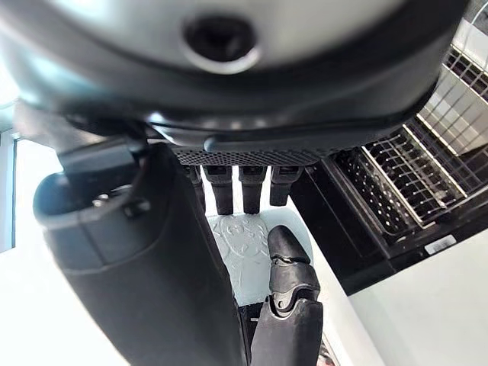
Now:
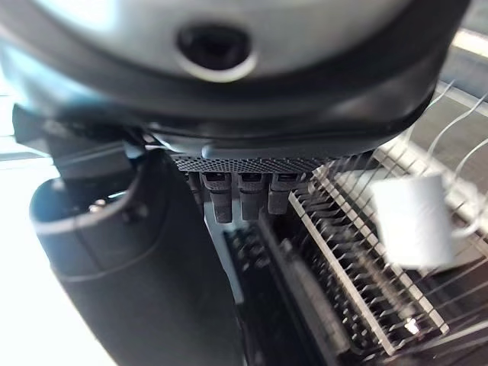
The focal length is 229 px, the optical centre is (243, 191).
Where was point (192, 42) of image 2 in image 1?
on the gripper
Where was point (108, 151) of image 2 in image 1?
moved
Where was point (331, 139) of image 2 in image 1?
on the gripper
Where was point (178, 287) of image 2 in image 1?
on the gripper
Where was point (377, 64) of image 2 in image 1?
on the gripper
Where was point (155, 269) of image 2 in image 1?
on the gripper
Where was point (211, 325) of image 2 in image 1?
on the gripper
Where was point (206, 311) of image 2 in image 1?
on the gripper
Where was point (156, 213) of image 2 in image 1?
on the gripper
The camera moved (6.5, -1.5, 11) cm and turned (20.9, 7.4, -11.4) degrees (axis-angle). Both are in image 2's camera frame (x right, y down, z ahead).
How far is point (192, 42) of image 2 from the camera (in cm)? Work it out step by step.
Same point in image 1: it moves with the camera, so can't triangulate
Depth by eye ≈ 4.2 cm
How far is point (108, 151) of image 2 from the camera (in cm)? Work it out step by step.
Same point in image 1: it moved, so can't triangulate
Depth by eye ≈ 5.2 cm
